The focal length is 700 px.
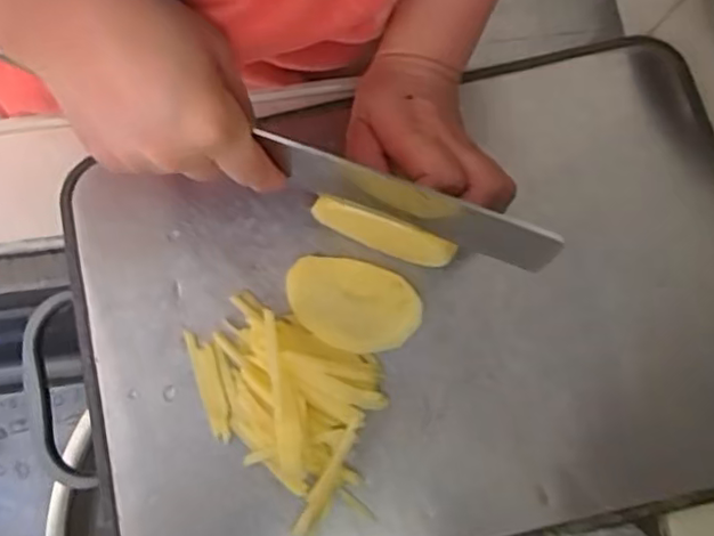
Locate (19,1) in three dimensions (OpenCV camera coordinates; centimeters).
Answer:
(-13.8, -10.9, 27.9)

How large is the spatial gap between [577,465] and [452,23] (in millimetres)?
277

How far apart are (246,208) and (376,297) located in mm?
105

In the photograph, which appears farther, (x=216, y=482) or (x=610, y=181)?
(x=610, y=181)

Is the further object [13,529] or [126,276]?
[13,529]

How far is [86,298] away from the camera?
1.431ft

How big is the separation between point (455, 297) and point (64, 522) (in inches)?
14.27

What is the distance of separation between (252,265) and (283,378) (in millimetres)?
81

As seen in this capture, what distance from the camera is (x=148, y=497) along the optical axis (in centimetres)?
41.5

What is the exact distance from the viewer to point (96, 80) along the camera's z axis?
293 mm

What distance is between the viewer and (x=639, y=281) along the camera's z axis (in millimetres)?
452

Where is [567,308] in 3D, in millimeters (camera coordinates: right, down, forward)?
(135, 26, 455)

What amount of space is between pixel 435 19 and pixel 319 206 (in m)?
0.127

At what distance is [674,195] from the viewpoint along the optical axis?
458 millimetres

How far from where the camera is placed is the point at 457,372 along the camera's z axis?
16.76 inches

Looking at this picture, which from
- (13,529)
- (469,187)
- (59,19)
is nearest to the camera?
(59,19)

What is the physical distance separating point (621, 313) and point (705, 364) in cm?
5.8

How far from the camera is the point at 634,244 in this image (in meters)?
0.455

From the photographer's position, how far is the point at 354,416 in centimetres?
40.5

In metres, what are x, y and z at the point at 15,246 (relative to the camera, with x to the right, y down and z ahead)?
(-0.230, -0.014, 0.463)

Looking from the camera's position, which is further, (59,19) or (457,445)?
(457,445)

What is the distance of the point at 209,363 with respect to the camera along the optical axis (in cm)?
42.4

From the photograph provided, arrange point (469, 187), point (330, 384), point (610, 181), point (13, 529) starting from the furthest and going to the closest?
point (13, 529) → point (610, 181) → point (330, 384) → point (469, 187)
